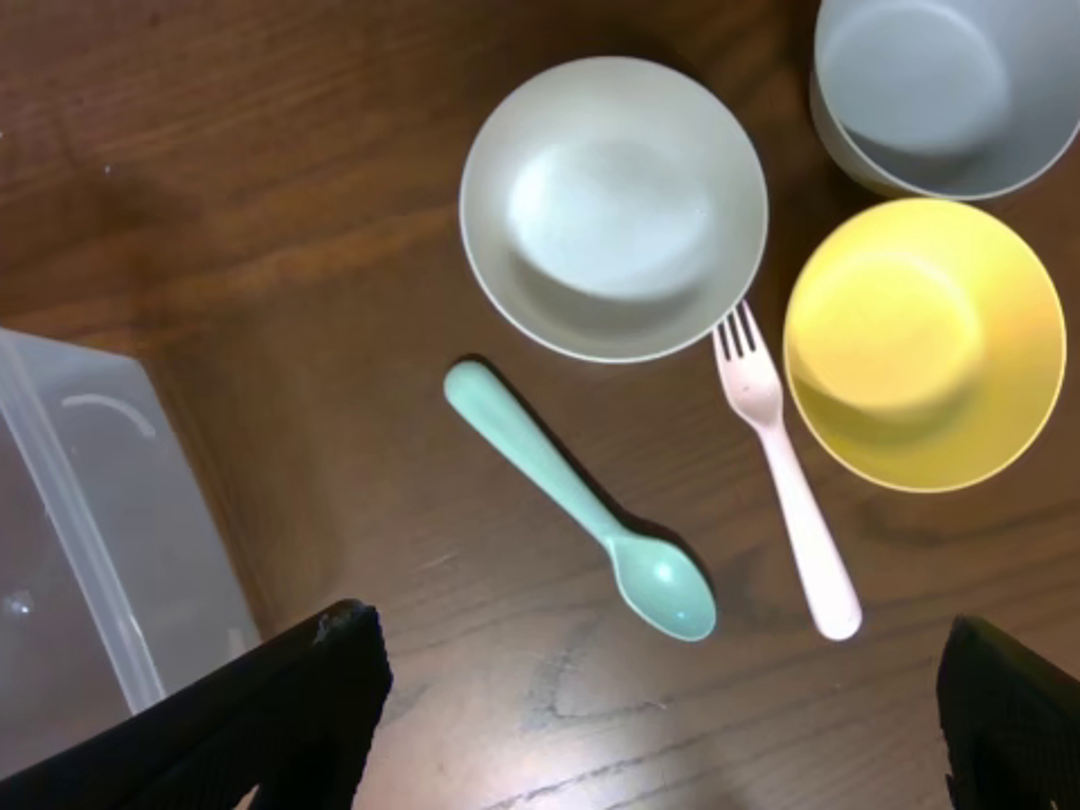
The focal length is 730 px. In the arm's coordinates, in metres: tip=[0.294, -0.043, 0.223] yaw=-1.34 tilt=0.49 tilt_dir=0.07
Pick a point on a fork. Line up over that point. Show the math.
Fork: at (741, 352)
Spot straight below the gripper: (609, 506)
Error right in the image ≈ 0.059 m
Error up in the image ≈ 0.069 m
Image right, in the arm's axes = (cos(yaw), sin(yaw)) = (cos(-1.34), sin(-1.34)) = (0.229, -0.973)
Image up, in the arm's axes = (-sin(yaw), cos(yaw)) = (0.973, 0.229)
Move = error right × image right + error up × image up = 0.059 × (0.229, -0.973) + 0.069 × (0.973, 0.229) = (0.081, -0.042) m
New position = tip + move = (0.294, -0.043) + (0.081, -0.042) = (0.375, -0.085) m
Length of the move = √(0.081² + (-0.042)²) = 0.091 m
Lined up before the move (within 0.02 m)? 0.091 ≥ 0.02, so no
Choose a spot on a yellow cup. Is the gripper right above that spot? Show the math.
Yellow cup: at (925, 316)
Spot straight below the gripper: (609, 506)
Error right in the image ≈ 0.145 m
Error up in the image ≈ 0.088 m
Image right, in the arm's axes = (cos(yaw), sin(yaw)) = (cos(-1.34), sin(-1.34)) = (0.229, -0.973)
Image up, in the arm's axes = (-sin(yaw), cos(yaw)) = (0.973, 0.229)
Move = error right × image right + error up × image up = 0.145 × (0.229, -0.973) + 0.088 × (0.973, 0.229) = (0.119, -0.121) m
New position = tip + move = (0.294, -0.043) + (0.119, -0.121) = (0.413, -0.164) m
Length of the move = √(0.119² + (-0.121)²) = 0.170 m
Lined up (within 0.02 m)? 0.170 ≥ 0.02, so no
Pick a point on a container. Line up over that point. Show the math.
Container: at (91, 597)
Spot straight below the gripper: (609, 506)
Error right in the image ≈ -0.151 m
Error up in the image ≈ -0.017 m
Image right, in the arm's axes = (cos(yaw), sin(yaw)) = (cos(-1.34), sin(-1.34)) = (0.229, -0.973)
Image up, in the arm's axes = (-sin(yaw), cos(yaw)) = (0.973, 0.229)
Move = error right × image right + error up × image up = -0.151 × (0.229, -0.973) + (-0.017) × (0.973, 0.229) = (-0.051, 0.143) m
New position = tip + move = (0.294, -0.043) + (-0.051, 0.143) = (0.243, 0.100) m
Length of the move = √((-0.051)² + 0.143²) = 0.152 m
Lined up before the move (within 0.02 m)? 0.152 ≥ 0.02, so no
